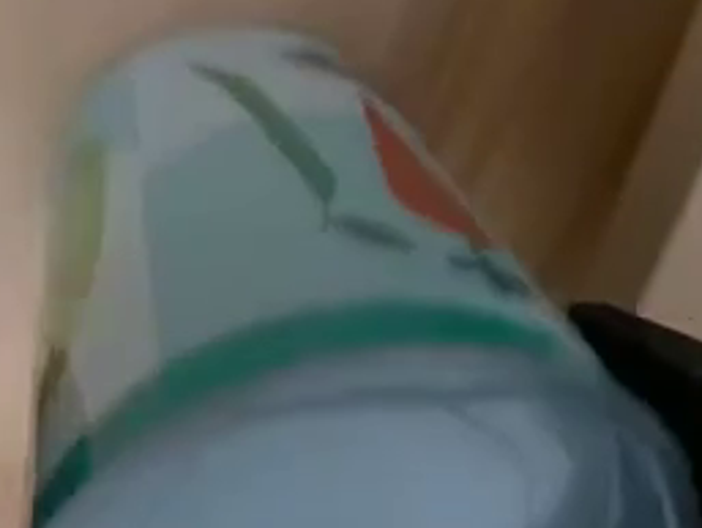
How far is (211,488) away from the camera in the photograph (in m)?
0.09

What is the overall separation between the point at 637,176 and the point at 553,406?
5.1cm

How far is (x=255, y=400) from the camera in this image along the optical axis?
76mm

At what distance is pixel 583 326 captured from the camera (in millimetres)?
109

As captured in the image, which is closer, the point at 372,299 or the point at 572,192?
the point at 372,299

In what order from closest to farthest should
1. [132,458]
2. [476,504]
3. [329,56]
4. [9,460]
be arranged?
[132,458] → [476,504] → [329,56] → [9,460]

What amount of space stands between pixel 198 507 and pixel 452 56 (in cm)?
9.5

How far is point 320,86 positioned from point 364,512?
2.31 inches

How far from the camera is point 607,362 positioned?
104mm

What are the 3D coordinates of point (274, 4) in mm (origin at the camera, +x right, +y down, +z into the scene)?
(-12, -42, 139)

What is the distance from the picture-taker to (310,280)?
8.5cm

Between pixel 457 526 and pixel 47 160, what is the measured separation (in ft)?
0.29

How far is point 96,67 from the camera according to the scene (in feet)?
0.45

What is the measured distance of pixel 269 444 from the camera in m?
0.08

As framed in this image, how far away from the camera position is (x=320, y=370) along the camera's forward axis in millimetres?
78

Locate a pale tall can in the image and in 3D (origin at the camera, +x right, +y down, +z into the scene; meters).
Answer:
(290,370), at (-0.005, 0.009, 0.077)

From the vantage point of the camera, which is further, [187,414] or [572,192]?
[572,192]

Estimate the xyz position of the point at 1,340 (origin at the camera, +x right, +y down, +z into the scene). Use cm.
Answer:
(-6.5, 1.5, 15.9)
